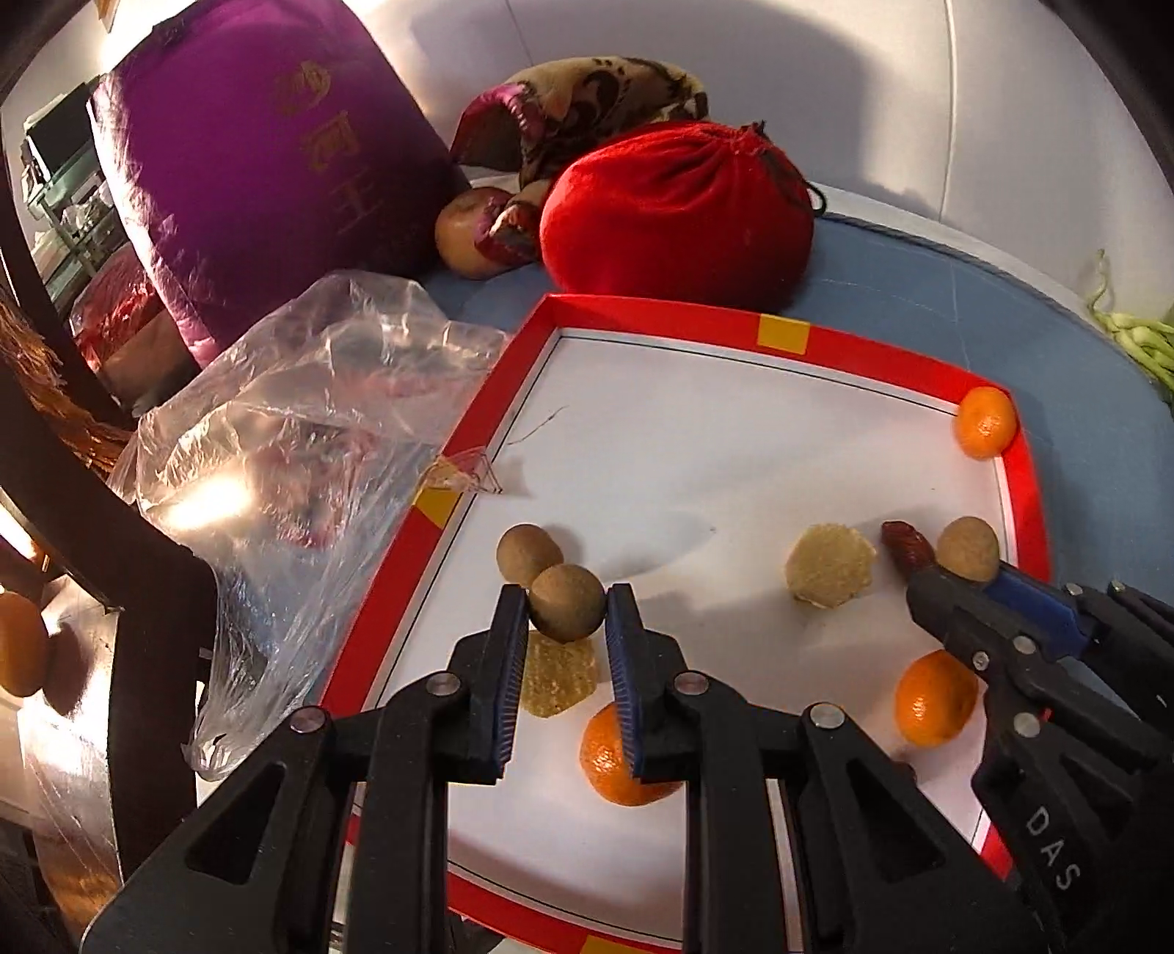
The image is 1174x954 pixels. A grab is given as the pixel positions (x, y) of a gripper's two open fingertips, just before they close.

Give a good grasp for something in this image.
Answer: [[773, 529], [867, 622]]

